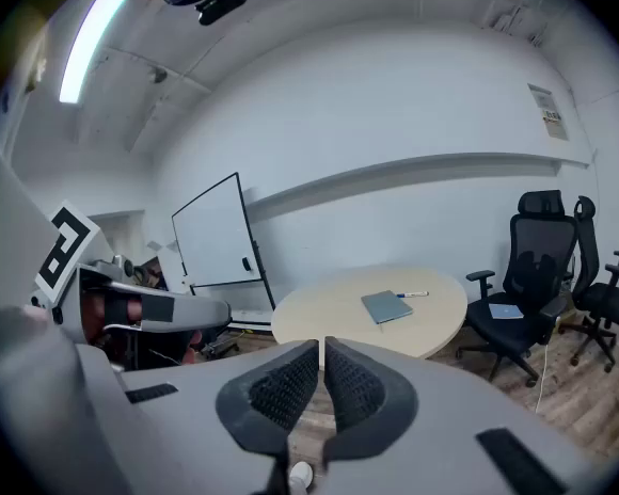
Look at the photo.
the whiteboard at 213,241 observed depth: 1.499 m.
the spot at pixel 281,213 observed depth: 1.544 m.
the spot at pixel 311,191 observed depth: 1.401 m.
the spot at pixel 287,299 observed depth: 1.021 m.
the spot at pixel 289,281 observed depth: 1.645 m.
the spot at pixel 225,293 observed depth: 2.080 m.
